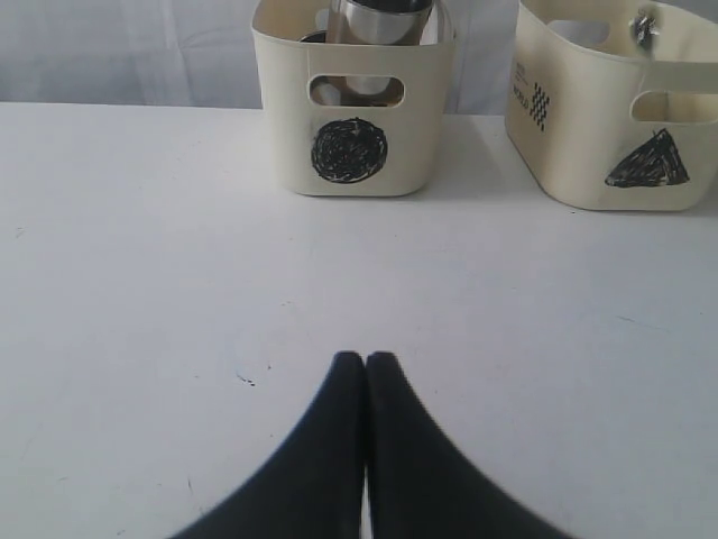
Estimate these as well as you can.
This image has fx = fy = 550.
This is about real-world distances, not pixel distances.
Prompt: Straight-line distance, the point at (698,174) to the point at (366,384)?
Response: 49.9 cm.

Prompt: How far is the point at (19,158) from the point at (164,200)?
Response: 17.9 cm.

Prompt: Depth of the point at (19,158) from the viewer?
Response: 56.3 cm.

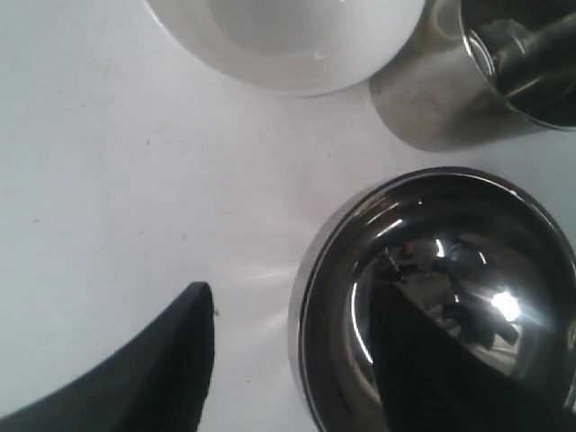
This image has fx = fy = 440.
Prompt: Straight-line distance, the point at (201,166) to the point at (165,189)?
Response: 1.8 cm.

Prompt: How far is the point at (73,261) from the point at (134,313)?
Response: 3.2 cm.

Prompt: Depth of the point at (134,313) from the viewer?
Response: 18.4 cm.

